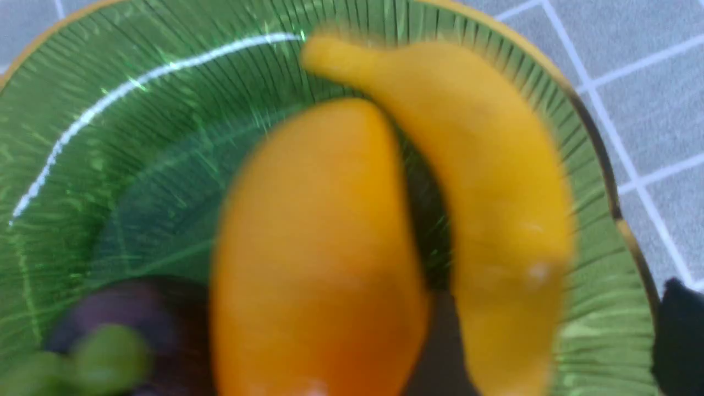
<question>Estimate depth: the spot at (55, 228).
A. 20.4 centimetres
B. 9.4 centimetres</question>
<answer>A.</answer>
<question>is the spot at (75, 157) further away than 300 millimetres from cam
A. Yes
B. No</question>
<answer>B.</answer>
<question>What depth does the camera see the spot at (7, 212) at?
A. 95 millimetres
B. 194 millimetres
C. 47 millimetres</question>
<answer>B.</answer>
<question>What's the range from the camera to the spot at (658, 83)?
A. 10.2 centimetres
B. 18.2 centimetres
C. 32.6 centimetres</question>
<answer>B.</answer>
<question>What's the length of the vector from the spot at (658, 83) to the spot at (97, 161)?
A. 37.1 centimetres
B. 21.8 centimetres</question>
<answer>B.</answer>
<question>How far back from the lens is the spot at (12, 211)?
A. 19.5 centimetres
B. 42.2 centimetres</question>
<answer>A.</answer>
